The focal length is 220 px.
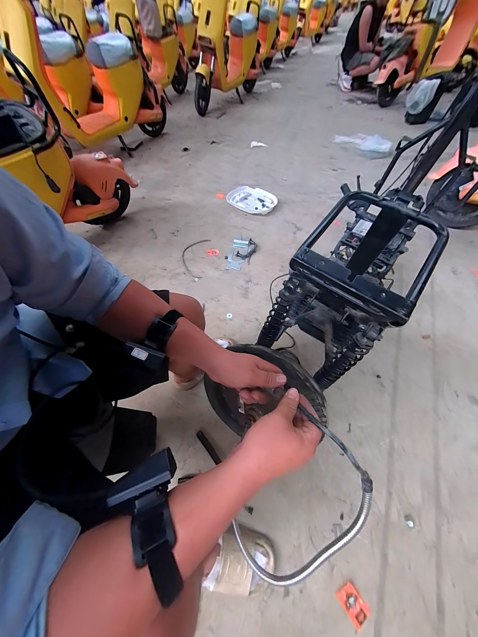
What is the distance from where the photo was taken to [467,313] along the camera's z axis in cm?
100.6

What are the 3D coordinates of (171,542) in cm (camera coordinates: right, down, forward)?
(-6.3, 21.0, 20.4)

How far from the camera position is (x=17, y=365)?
0.973ft

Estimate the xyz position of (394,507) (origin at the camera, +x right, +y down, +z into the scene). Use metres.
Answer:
(0.462, 0.561, 0.647)

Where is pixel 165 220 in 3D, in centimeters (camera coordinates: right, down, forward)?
(-49.6, -65.8, 146.5)

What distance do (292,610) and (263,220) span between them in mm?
1676

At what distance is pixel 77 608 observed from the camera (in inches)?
6.55

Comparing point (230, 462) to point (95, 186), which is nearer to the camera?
point (230, 462)

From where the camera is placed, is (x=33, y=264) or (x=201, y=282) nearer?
(x=33, y=264)

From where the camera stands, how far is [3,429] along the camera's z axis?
24.5cm

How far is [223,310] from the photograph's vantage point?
1078 millimetres

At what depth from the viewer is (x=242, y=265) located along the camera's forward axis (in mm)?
1232

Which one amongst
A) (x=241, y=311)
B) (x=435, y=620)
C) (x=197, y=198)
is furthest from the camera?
(x=197, y=198)

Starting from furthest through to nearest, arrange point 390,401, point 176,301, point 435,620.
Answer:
1. point 390,401
2. point 435,620
3. point 176,301

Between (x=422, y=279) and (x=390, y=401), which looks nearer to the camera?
(x=422, y=279)

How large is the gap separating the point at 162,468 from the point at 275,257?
3.943 ft

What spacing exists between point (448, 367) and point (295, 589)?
0.917 metres

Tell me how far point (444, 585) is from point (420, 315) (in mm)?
887

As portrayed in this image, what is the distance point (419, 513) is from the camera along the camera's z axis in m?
0.637

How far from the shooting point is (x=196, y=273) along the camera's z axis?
122.3 cm

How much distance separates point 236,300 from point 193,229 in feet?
2.138

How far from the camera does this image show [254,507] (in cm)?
66.5

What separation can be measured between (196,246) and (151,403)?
904 millimetres
